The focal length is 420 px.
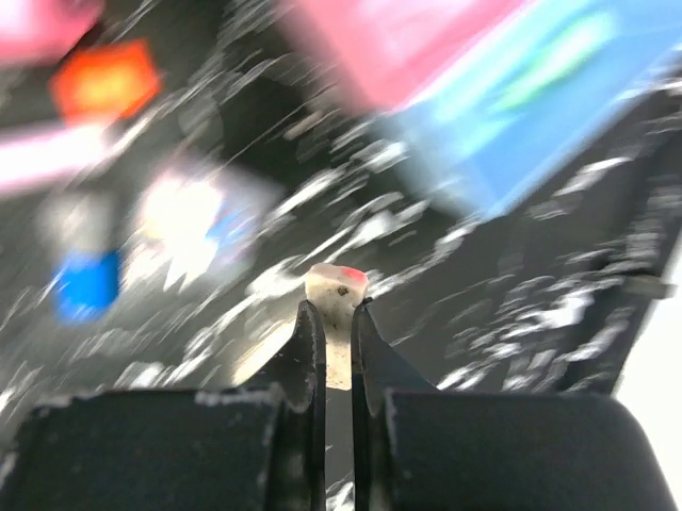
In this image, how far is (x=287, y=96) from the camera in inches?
9.55

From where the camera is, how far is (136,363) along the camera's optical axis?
0.27m

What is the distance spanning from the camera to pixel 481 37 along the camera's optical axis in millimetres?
257

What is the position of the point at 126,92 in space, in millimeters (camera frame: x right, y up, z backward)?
(-110, 85, -208)

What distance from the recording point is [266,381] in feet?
0.27

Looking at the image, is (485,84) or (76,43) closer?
(76,43)

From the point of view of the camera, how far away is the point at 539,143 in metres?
0.23

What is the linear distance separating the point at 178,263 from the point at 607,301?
34.5cm

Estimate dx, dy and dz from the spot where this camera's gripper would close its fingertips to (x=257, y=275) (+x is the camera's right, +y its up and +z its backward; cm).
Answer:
(-5.5, 1.0, -12.0)

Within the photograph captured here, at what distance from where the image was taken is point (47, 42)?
0.606 ft

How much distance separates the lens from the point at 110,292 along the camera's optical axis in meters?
0.25

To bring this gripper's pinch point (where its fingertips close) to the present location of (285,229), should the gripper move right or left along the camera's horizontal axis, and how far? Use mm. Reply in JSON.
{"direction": "left", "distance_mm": 36}

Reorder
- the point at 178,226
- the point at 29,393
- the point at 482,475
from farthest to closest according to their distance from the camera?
the point at 29,393, the point at 178,226, the point at 482,475

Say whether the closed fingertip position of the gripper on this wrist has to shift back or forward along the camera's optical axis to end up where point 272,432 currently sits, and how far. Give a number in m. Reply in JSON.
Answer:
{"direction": "back", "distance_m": 0.112}

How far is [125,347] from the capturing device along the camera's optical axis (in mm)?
260

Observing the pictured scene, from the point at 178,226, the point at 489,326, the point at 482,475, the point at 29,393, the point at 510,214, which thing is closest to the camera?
the point at 482,475

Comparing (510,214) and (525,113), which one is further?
(510,214)

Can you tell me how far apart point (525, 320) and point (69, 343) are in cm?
32.6

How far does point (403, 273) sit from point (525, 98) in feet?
0.46

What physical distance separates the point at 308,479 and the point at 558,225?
0.32 meters

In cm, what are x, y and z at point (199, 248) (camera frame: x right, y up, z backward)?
(-7.1, 0.6, -20.3)

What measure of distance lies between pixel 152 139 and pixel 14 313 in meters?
0.13

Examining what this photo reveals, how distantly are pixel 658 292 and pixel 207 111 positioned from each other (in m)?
0.35

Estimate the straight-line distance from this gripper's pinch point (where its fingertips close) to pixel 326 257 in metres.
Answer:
0.13

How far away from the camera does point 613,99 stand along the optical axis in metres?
0.22

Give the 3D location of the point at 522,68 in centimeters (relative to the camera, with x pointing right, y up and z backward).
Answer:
(11.5, 12.4, -26.8)

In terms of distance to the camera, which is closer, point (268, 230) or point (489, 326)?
point (268, 230)
